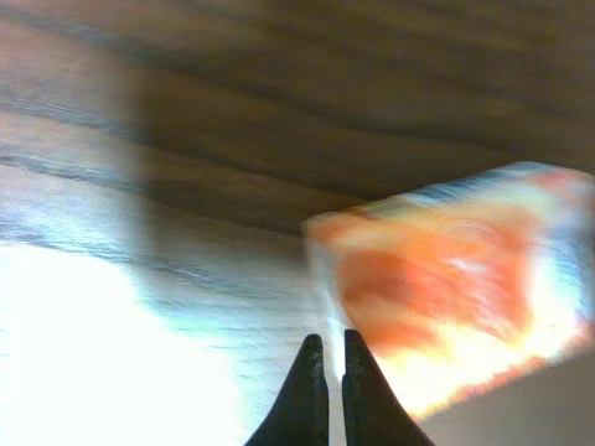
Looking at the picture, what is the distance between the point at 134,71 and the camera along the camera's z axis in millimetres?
88

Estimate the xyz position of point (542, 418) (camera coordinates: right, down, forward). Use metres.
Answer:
(0.097, 0.077, 0.151)

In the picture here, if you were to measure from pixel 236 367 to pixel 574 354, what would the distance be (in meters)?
0.126

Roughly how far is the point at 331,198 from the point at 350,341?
0.121 feet

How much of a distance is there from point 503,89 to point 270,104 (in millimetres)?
65

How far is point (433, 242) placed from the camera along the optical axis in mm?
107

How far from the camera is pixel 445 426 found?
14.0cm

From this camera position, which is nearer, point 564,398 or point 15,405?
point 15,405

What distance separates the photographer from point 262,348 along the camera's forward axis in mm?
114

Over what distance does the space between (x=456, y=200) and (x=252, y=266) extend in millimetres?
59

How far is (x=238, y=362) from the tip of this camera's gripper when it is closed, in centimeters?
3.0

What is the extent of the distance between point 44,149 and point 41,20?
2.5cm

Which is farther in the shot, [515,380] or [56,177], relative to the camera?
[515,380]

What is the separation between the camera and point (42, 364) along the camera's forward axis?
102 millimetres

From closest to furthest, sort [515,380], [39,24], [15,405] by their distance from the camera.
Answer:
1. [39,24]
2. [15,405]
3. [515,380]

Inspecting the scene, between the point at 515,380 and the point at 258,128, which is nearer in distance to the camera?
the point at 258,128

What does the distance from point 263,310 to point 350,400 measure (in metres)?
0.050

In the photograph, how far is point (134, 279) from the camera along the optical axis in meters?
0.101

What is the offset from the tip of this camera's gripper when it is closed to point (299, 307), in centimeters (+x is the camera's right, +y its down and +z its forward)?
(-0.5, -1.1, 1.8)

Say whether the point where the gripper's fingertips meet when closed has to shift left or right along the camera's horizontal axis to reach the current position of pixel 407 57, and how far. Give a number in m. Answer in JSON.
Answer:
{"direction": "right", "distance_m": 0.022}

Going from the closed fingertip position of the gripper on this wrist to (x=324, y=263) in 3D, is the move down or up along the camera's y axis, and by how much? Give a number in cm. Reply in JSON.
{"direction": "up", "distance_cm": 2.3}

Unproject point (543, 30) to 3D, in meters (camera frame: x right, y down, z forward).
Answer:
(0.068, -0.053, 0.105)

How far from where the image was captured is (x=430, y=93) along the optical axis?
0.103 m

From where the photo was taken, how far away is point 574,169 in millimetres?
120

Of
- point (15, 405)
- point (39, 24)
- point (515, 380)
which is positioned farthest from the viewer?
point (515, 380)

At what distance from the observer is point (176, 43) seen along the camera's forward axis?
88mm

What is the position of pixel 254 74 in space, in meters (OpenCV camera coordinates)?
(-0.010, -0.034, 0.093)
